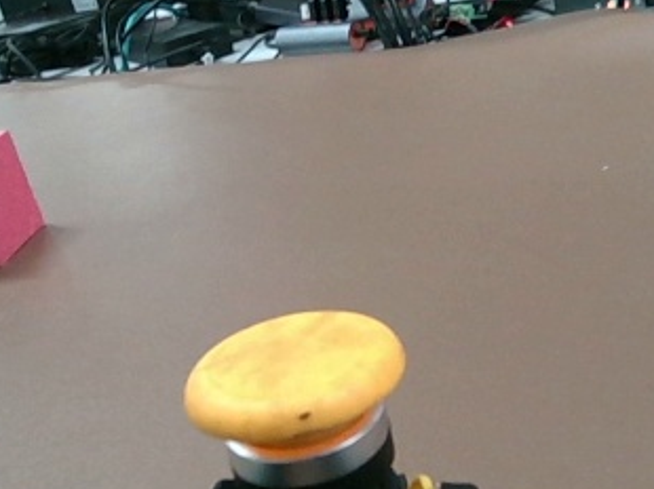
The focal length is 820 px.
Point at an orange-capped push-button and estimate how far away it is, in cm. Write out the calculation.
Position in the image: (294, 382)
Edges: (186, 383), (397, 383)
Size in the image = 397 - 186 = 211 px
Actual size ~ 3.6 cm
Depth = focal length * actual size / size in the image = 820 * 3.6 / 211 = 14.0 cm
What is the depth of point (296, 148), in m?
0.524
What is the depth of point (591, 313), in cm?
28.5
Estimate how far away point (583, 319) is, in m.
0.283
